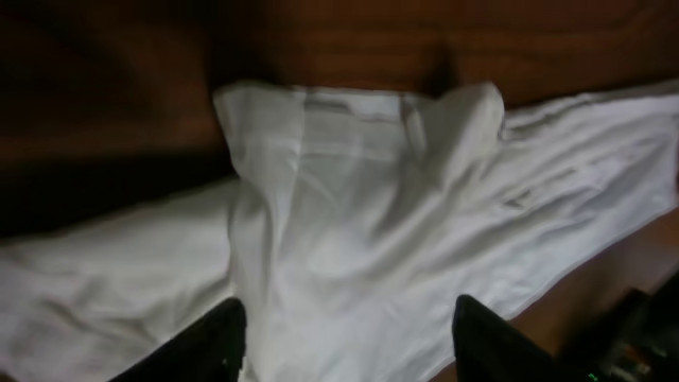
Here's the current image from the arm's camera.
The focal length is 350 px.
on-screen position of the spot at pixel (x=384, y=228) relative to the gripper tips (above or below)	above
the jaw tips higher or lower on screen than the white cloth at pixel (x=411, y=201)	lower
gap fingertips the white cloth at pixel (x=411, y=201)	10.6 cm
